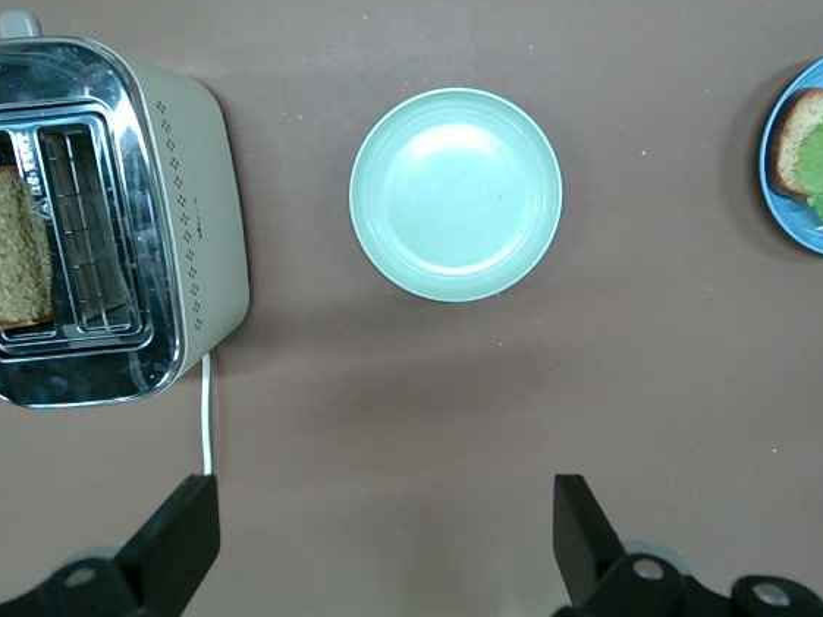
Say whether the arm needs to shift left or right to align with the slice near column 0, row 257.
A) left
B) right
A
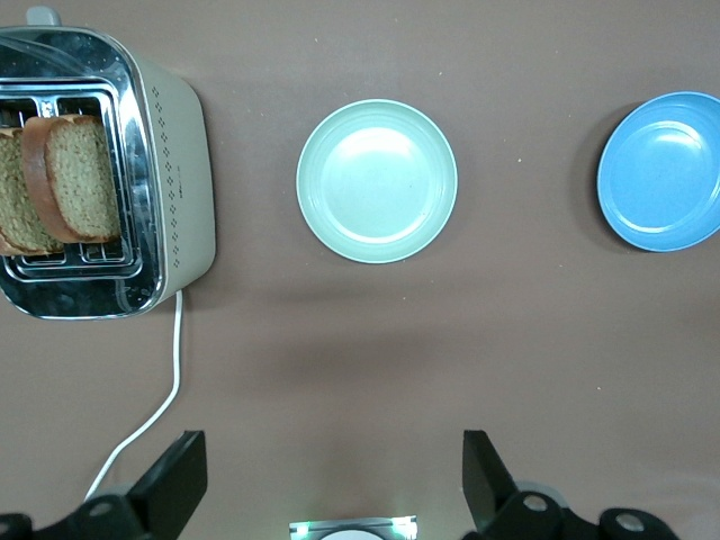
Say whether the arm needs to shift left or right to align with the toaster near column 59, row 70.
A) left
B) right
A
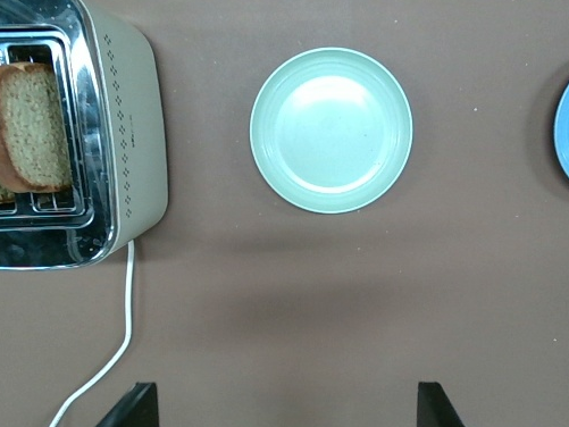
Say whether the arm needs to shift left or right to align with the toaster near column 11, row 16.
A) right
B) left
B
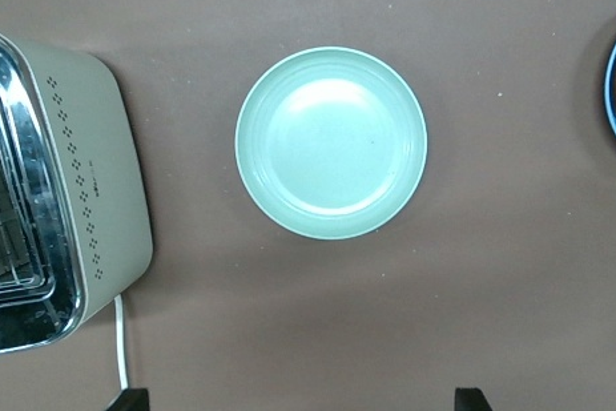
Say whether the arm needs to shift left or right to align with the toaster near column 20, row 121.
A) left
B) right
A
